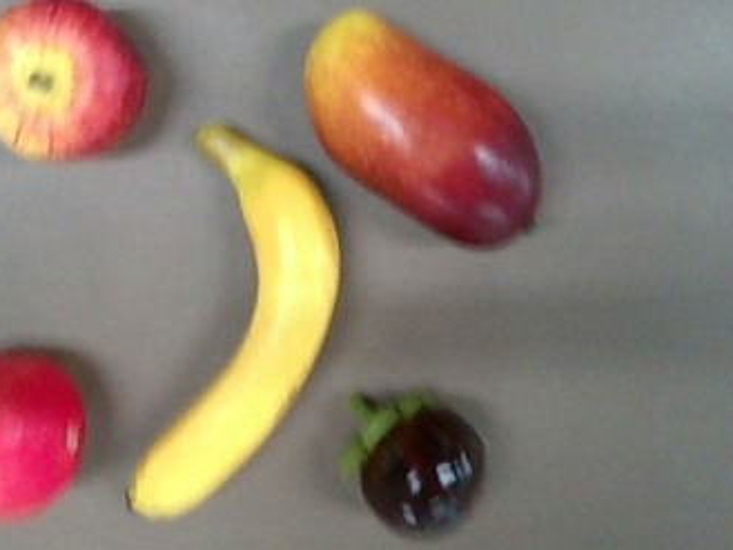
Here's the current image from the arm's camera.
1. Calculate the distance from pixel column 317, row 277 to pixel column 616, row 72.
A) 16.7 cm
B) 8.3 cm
A)
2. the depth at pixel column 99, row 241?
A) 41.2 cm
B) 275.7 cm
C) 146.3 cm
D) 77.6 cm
A)
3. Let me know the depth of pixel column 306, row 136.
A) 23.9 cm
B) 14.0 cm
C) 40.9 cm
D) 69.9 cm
C)
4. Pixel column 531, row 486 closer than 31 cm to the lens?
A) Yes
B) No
B)
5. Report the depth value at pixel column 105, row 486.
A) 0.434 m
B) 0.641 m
A)
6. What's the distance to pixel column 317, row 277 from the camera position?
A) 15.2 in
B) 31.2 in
A)
